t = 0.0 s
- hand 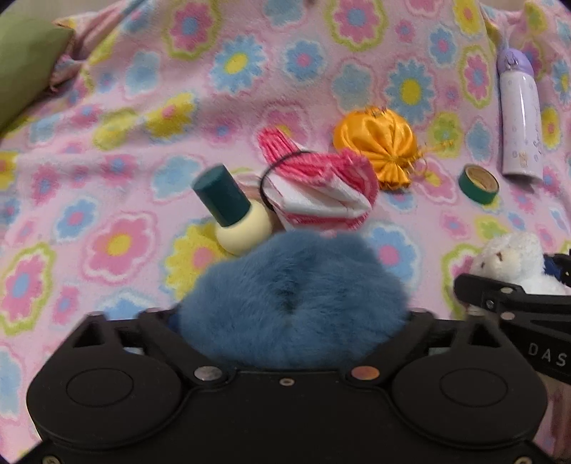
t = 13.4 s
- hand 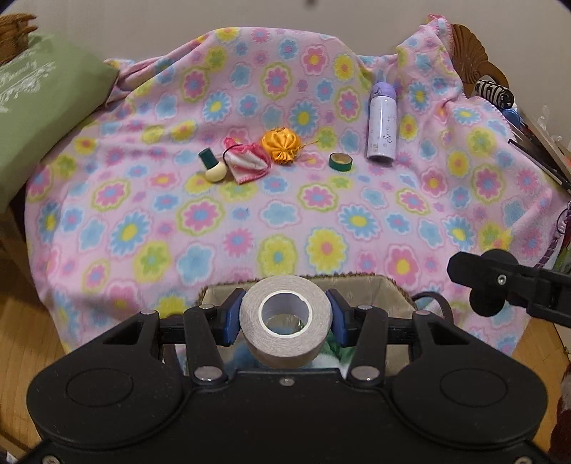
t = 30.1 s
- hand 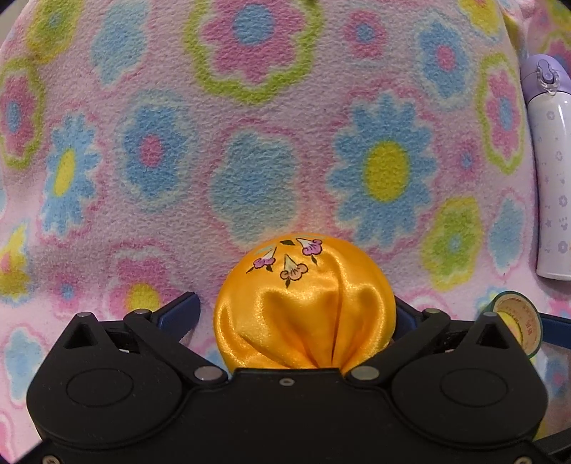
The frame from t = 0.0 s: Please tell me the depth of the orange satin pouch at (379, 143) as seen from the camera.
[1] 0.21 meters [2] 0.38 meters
1
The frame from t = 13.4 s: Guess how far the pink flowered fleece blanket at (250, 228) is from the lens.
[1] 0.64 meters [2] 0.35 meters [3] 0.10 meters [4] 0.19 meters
2
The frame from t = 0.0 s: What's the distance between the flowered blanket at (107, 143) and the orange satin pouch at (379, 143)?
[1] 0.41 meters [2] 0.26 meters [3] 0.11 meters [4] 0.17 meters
2
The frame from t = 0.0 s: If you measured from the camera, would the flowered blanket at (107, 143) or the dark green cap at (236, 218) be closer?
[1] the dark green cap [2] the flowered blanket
1
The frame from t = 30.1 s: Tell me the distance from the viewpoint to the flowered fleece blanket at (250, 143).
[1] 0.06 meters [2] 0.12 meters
2
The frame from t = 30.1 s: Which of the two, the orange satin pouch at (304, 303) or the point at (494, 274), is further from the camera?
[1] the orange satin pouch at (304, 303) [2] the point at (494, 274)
2
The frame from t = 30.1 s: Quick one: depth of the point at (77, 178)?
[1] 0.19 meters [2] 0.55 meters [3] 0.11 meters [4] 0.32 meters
3
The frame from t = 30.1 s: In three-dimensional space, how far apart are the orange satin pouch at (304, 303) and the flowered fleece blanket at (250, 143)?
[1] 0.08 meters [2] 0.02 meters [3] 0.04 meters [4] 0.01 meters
1
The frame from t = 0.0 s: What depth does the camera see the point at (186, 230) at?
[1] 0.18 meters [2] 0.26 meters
1
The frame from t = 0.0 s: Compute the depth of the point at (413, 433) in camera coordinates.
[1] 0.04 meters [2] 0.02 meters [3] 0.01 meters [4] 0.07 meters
1
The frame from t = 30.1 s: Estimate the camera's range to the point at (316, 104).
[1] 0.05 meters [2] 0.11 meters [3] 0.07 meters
2
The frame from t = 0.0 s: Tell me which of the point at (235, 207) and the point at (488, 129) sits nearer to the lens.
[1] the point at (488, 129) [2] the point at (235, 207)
2
